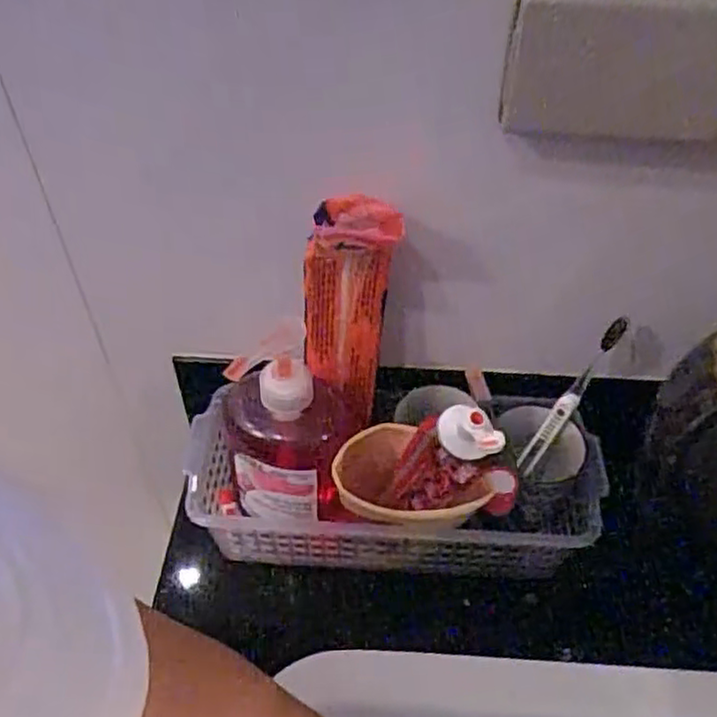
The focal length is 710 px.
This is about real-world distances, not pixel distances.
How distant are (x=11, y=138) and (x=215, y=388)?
22.2 cm

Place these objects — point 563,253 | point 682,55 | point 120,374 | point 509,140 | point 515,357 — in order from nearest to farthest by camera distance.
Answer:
point 682,55 → point 509,140 → point 563,253 → point 515,357 → point 120,374

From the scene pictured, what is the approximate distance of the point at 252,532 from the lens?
1.710ft

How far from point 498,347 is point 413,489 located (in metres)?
0.131

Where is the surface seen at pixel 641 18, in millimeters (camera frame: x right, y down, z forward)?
(139, -167, 350)

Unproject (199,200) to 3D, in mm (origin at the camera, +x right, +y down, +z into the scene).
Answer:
(-98, -98, 438)

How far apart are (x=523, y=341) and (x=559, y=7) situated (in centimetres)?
25.6

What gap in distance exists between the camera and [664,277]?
0.493 meters

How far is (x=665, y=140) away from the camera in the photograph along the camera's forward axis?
420mm

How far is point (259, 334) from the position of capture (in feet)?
1.831

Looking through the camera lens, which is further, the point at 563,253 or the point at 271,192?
the point at 563,253

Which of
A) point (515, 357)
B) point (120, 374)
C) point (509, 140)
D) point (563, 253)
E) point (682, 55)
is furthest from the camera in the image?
point (120, 374)

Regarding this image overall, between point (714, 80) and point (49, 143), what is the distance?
1.276 ft

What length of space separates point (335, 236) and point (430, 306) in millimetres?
113

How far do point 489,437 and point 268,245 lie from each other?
194 millimetres

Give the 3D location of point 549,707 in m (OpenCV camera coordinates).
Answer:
(0.100, 0.182, 0.371)

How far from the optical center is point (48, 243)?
521 mm

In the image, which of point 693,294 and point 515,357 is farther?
point 515,357

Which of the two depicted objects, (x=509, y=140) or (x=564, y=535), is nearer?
(x=509, y=140)

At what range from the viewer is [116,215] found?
0.481 metres

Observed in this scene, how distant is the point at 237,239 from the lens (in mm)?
472

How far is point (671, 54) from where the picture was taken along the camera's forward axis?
36.5 centimetres

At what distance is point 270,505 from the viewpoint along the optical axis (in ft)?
1.728
